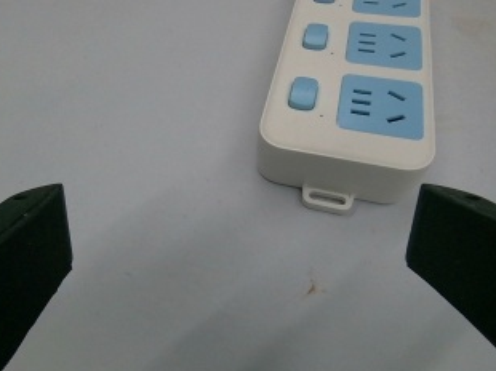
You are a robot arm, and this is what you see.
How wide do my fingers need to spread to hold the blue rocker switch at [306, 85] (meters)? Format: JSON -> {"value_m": 0.011}
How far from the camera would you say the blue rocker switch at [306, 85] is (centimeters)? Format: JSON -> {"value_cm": 15.6}
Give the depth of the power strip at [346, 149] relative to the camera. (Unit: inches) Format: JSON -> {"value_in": 5.5}
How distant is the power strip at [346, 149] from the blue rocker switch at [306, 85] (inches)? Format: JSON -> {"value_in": 1.5}
